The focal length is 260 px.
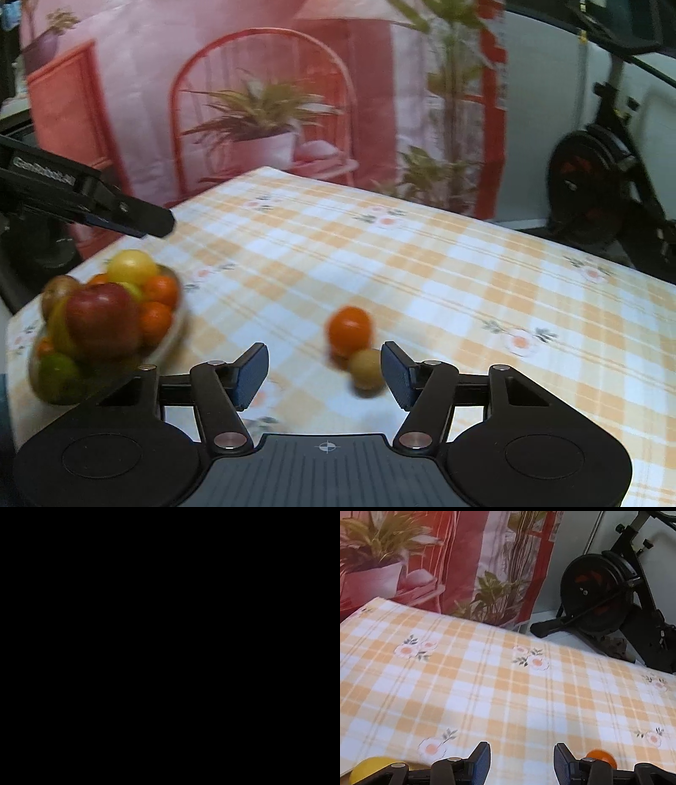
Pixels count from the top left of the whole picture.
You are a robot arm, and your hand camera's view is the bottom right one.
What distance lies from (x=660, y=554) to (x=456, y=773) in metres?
1.58

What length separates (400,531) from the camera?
48.2 cm

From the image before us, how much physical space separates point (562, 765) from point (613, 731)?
25.7cm

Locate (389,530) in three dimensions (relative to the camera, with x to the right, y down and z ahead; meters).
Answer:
(-0.250, -0.256, 0.458)

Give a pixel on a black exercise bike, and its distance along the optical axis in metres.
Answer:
[629, 593], 1.182 metres

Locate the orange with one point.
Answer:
[601,757]

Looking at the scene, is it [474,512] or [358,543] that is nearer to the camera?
[358,543]

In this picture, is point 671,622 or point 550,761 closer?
point 550,761

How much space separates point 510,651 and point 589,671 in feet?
0.47

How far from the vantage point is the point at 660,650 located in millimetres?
1080

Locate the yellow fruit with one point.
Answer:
(369, 767)

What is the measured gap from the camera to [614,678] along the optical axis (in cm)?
43.6

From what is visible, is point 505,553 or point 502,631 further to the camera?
point 505,553

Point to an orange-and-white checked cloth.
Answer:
(492, 689)

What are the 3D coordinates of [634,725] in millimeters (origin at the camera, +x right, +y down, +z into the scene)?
(196, 114, 347)

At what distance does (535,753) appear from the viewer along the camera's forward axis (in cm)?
27.6

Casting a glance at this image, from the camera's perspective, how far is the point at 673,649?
1041mm

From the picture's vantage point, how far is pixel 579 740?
0.999 ft

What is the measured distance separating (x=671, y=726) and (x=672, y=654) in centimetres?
87.2

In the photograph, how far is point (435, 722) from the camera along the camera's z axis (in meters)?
0.28

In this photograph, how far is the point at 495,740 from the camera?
28.1 cm
